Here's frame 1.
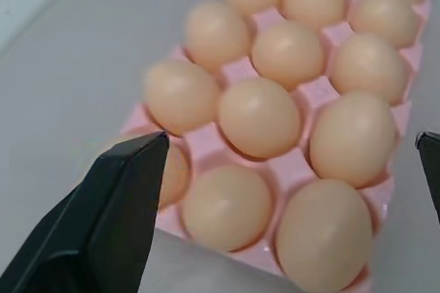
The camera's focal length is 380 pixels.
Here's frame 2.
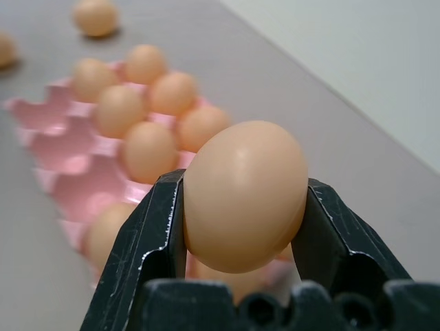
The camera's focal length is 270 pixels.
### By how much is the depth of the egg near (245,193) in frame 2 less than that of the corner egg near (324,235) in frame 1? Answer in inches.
3 inches

